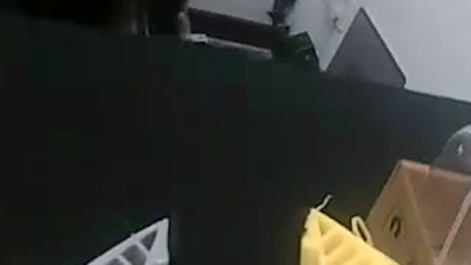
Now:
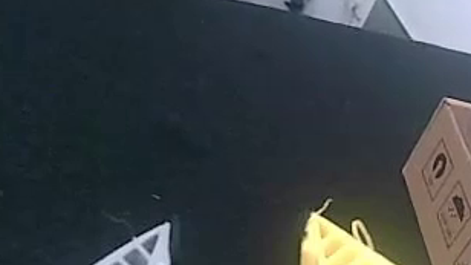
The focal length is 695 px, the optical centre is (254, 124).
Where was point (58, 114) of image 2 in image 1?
[26, 184]
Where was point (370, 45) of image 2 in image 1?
[337, 91]
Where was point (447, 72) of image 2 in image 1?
[411, 116]
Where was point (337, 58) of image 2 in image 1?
[303, 107]
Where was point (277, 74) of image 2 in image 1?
[244, 128]
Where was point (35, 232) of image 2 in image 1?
out of view
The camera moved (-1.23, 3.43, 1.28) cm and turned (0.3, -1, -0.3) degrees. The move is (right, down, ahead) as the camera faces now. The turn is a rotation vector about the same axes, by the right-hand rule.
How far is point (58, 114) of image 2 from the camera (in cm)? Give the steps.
In image 1: (26, 184)
Lens distortion: small
With the camera's turn undone = (26, 184) rotated by (-0.3, 1, 0.3) degrees = (39, 186)
Parallax in y = 186 - 114 = 72 px
Pixels from centre = 186 - 124 = 62 px
Depth = (focal length * move down - pixels from centre * move ahead) / parallax = (695 * 3.43 - 62 * 1.28) / 72 = (2383.85 - 79.36) / 72 = 2304.49 / 72 = 32.0 cm
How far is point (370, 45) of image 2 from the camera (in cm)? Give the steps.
In image 1: (337, 91)
Lens distortion: small
With the camera's turn undone = (337, 91) rotated by (-0.3, 1, 0.3) degrees = (349, 95)
Parallax in y = 95 - 45 = 50 px
Pixels from centre = 95 - 124 = -29 px
Depth = (focal length * move down - pixels from centre * move ahead) / parallax = (695 * 3.43 - (-29) * 1.28) / 50 = (2383.85 - (-37.12)) / 50 = 2420.97 / 50 = 48.4 cm
